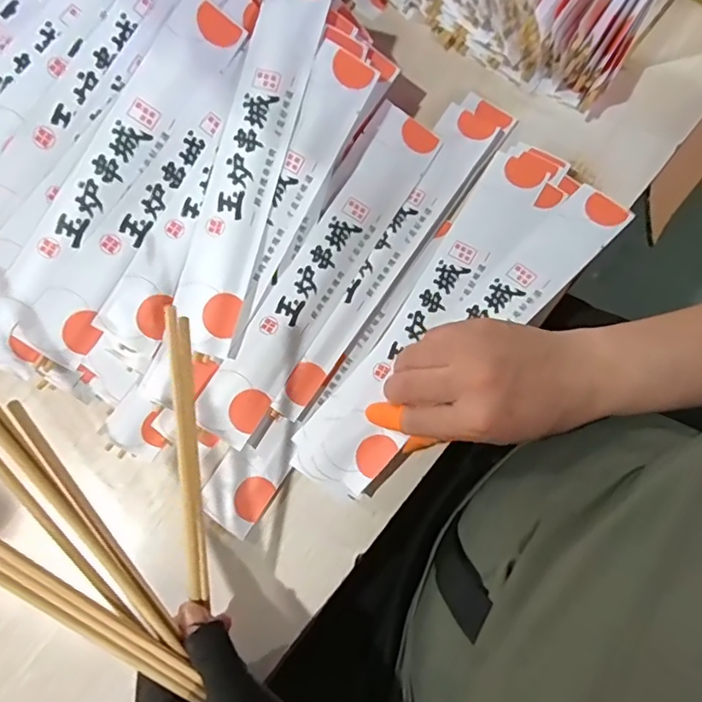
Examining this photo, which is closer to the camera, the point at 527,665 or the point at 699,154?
the point at 527,665

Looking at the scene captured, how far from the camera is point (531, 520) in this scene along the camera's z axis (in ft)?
1.068

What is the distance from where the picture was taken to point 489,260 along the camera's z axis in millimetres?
399

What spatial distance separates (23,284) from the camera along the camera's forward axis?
356mm

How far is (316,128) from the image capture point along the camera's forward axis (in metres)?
0.384

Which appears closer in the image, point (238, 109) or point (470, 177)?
point (238, 109)

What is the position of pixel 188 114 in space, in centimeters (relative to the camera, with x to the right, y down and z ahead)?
(-11.1, -16.1, 37.4)

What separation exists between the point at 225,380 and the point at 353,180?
0.567 ft

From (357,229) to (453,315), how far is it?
0.095 m

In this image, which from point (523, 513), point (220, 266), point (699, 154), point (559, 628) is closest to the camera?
point (559, 628)

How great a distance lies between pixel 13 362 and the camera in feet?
1.180

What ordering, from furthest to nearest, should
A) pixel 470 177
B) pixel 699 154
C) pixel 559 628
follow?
pixel 699 154
pixel 470 177
pixel 559 628

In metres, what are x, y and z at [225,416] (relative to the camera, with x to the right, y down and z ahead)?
(-0.087, 0.045, 0.380)

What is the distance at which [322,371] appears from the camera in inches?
15.50

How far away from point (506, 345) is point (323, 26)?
0.260 metres

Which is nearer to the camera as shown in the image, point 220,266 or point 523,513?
point 523,513

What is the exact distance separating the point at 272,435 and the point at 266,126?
215mm

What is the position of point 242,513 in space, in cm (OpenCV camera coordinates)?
(-7.5, 11.3, 38.2)

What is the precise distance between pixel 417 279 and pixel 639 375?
162 mm

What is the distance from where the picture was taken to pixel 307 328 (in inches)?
15.54

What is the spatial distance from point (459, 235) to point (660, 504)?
22.7cm

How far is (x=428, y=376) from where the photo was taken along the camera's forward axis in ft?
1.080

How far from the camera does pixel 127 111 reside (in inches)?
14.24
